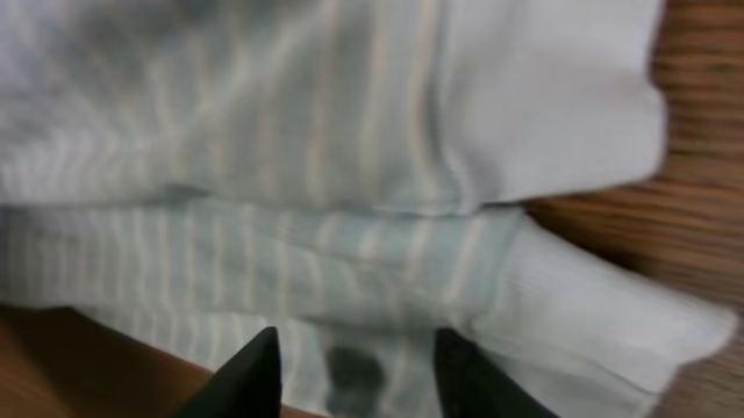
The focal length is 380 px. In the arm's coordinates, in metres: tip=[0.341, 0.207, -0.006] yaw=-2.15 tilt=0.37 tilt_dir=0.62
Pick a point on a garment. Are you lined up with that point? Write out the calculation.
Garment: at (241, 178)
Spot straight below the gripper: (377, 329)
Gap right in the picture ≈ -0.038 m
Gap up in the picture ≈ 0.040 m
Picture right, in the arm's axes = (cos(yaw), sin(yaw)) = (cos(-2.15), sin(-2.15)) = (-0.547, -0.837)
Picture up, in the arm's axes = (-sin(yaw), cos(yaw)) = (0.837, -0.547)
Move = gap right · picture right + gap up · picture up = -0.038 · (-0.547, -0.837) + 0.040 · (0.837, -0.547) = (0.054, 0.010) m
Goal = tip + move = (0.341, 0.207) + (0.054, 0.010) = (0.395, 0.217) m
Distance to move = √(0.054² + 0.010²) = 0.055 m
Lined up (within 0.02 m)? 0.055 ≥ 0.02, so no
